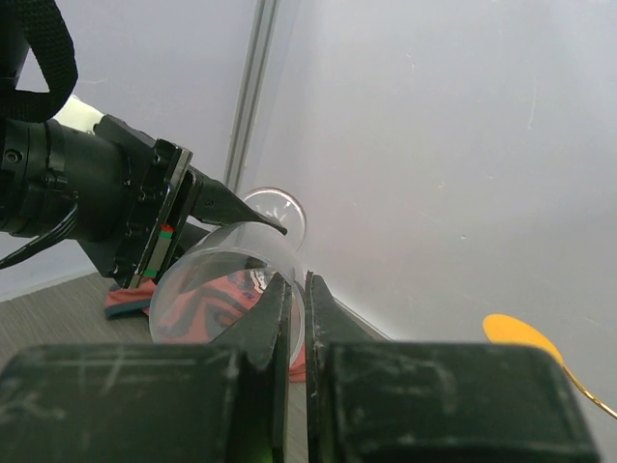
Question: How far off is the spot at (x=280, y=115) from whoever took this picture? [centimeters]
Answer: Approximately 76 cm.

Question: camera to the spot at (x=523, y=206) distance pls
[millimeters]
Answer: It's about 539 mm away.

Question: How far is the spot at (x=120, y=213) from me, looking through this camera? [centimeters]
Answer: 19 cm.

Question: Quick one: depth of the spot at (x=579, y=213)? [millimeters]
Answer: Roughly 501 mm.

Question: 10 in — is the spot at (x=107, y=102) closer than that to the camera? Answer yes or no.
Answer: no

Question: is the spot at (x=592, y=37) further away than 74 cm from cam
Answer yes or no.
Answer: no

